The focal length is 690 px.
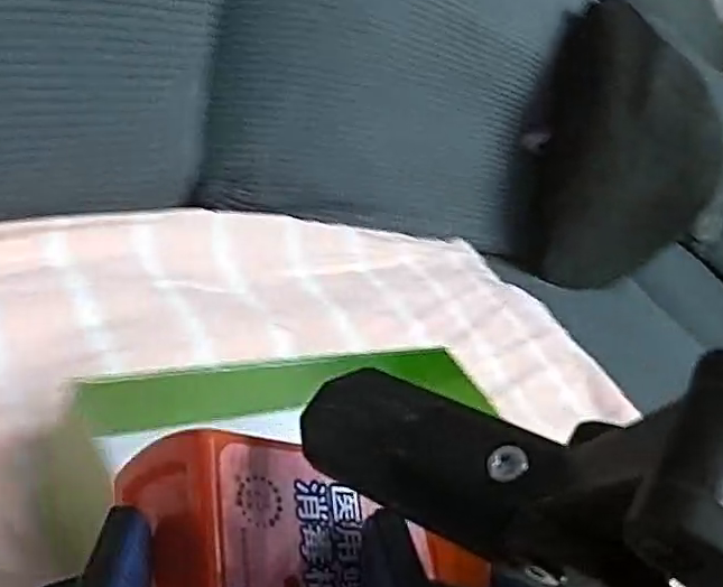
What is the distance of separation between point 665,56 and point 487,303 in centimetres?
34.4

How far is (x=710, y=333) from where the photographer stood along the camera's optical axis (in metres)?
0.857

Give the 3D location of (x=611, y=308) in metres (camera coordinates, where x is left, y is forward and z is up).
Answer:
(-0.271, 0.712, -0.012)

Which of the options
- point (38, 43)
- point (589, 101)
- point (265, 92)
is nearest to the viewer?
point (38, 43)

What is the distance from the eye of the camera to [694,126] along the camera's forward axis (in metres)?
0.668

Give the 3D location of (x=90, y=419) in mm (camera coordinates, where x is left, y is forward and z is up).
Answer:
(78, 187, -36)

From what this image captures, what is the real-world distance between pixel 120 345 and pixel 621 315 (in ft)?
1.880

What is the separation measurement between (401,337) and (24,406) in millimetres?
232

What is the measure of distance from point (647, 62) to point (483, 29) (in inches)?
7.05

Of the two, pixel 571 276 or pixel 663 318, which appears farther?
pixel 663 318

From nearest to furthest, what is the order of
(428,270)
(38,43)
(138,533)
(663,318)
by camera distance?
(138,533) → (38,43) → (428,270) → (663,318)

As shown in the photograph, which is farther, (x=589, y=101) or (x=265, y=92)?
(x=589, y=101)

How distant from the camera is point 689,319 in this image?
33.88 inches

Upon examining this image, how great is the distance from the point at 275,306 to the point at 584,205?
336mm

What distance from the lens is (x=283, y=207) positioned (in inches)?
18.60

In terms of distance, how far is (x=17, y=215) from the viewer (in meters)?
0.310

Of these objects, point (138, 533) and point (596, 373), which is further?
point (596, 373)

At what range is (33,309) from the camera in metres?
0.289

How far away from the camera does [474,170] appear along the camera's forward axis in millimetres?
574

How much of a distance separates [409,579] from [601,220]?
1.939ft

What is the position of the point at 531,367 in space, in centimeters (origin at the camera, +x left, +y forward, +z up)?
(-11.8, 46.5, -4.9)

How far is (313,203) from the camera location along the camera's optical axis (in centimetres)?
48.6

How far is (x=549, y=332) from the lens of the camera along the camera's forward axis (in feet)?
1.681
